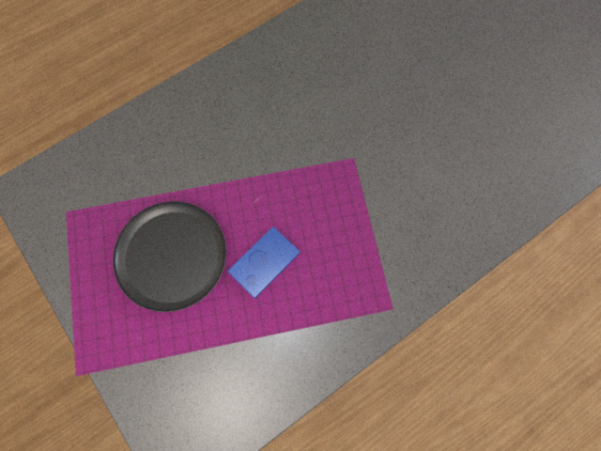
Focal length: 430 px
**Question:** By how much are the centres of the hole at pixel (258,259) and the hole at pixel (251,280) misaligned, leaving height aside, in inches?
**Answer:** 1.2 inches

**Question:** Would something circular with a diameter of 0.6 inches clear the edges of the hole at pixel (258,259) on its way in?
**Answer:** yes

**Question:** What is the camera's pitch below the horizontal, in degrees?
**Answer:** 74°

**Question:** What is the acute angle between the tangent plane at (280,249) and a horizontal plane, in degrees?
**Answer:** 0°

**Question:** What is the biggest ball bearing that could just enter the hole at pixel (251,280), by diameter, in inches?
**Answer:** 0.6 inches

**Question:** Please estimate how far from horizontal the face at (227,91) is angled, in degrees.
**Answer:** 0°

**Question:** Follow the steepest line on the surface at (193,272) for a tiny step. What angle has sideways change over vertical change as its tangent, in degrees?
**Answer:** 90°

